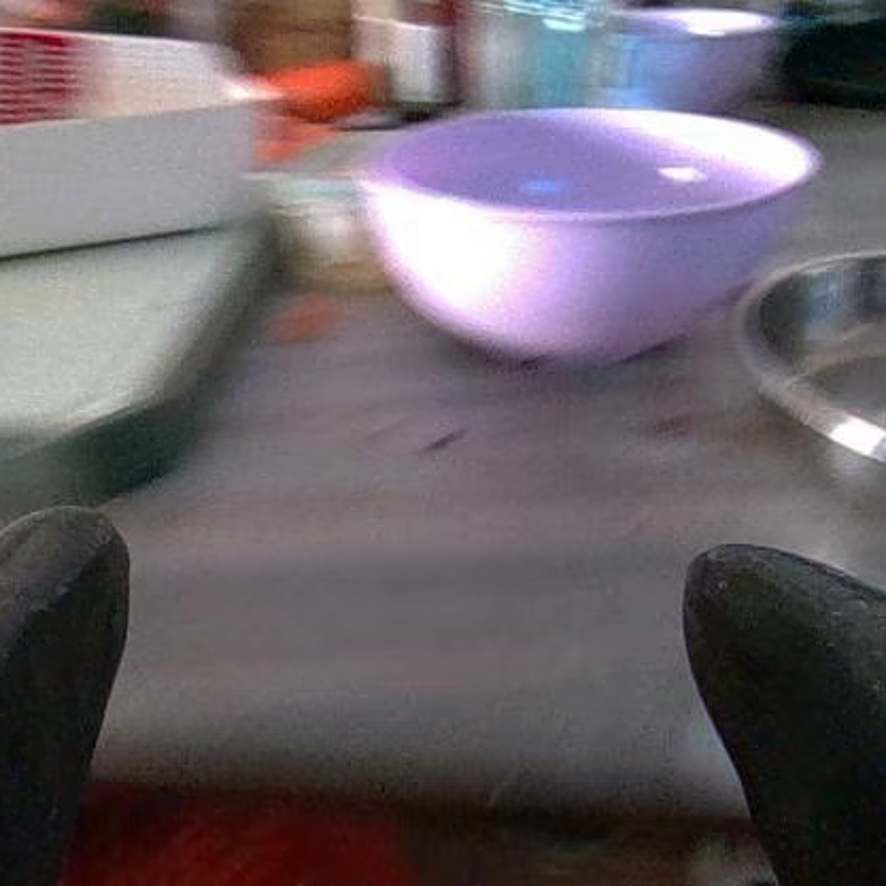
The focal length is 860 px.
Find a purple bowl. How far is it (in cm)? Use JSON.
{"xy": [542, 232], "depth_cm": 22.0}
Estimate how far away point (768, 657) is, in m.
0.083
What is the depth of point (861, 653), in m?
0.071
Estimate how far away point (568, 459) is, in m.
0.236
